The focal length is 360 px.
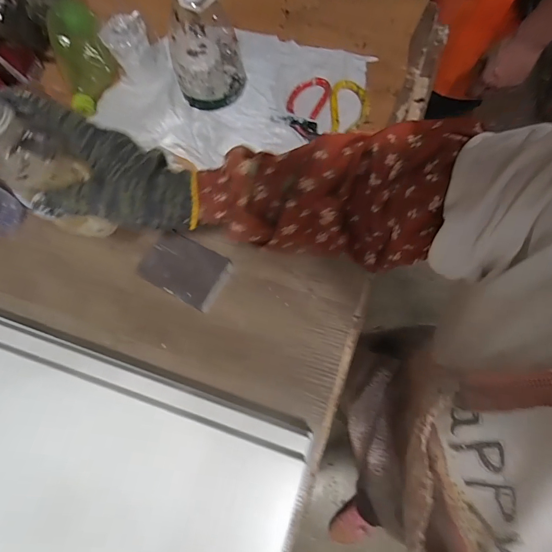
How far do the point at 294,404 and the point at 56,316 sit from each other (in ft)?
1.03

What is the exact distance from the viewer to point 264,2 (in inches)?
24.01

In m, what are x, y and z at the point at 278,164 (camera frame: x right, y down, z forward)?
(0.003, -0.099, 0.319)

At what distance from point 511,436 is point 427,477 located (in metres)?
0.08

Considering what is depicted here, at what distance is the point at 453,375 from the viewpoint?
24.7 centimetres

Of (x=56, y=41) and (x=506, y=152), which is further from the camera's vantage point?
(x=56, y=41)

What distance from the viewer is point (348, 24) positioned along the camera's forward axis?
577 mm

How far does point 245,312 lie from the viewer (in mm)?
436

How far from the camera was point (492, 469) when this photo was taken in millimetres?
212

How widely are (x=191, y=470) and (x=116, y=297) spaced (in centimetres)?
40.2

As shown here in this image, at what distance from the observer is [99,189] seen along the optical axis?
0.28 meters

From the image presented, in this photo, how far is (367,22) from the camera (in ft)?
1.90

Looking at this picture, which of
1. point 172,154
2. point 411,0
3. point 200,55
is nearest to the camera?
point 200,55

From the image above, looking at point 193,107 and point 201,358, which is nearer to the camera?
point 201,358

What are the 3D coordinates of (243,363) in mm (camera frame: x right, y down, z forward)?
(-38, 101, 415)

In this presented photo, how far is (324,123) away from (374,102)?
83mm

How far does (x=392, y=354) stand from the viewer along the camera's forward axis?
54.0cm

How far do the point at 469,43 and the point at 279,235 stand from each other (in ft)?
2.36

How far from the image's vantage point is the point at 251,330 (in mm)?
428

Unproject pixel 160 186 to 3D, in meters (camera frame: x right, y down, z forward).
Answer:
(-0.095, -0.074, 0.295)

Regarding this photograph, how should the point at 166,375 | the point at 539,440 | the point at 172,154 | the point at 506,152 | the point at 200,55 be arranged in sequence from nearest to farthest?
the point at 539,440 → the point at 506,152 → the point at 166,375 → the point at 200,55 → the point at 172,154

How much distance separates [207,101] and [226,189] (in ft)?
0.97

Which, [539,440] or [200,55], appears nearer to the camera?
[539,440]
